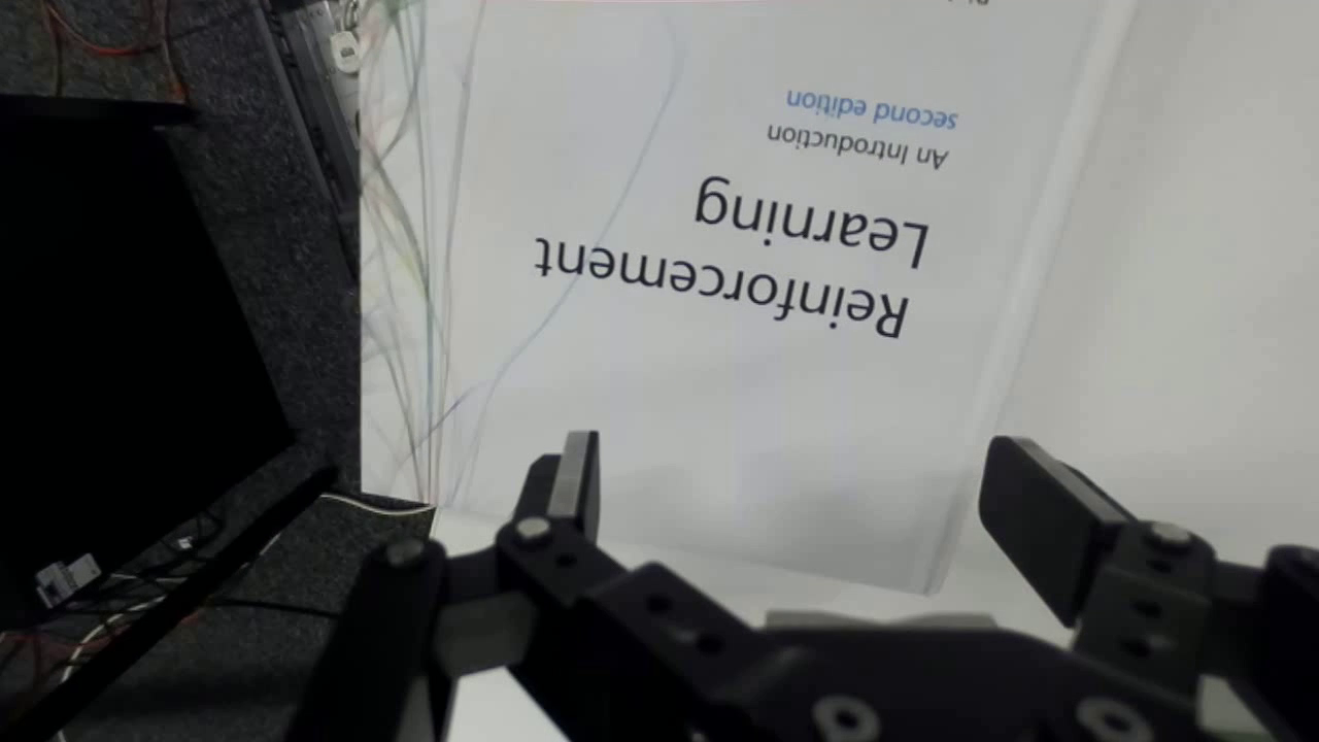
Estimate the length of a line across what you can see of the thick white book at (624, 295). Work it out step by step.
True span ≈ 18.4 cm
Edge pixels: (362, 295), (1037, 295)
Span in the image = 1037 - 362 = 675 px
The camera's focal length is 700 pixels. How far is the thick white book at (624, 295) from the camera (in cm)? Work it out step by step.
Depth = focal length * true span / span in the image = 700 * 18.4 / 675 = 19.1 cm
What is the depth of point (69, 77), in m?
0.99
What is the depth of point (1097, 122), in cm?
16.6
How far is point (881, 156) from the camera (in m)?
0.18
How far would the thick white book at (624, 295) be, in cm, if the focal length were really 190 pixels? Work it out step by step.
Depth = focal length * true span / span in the image = 190 * 18.4 / 675 = 5.2 cm
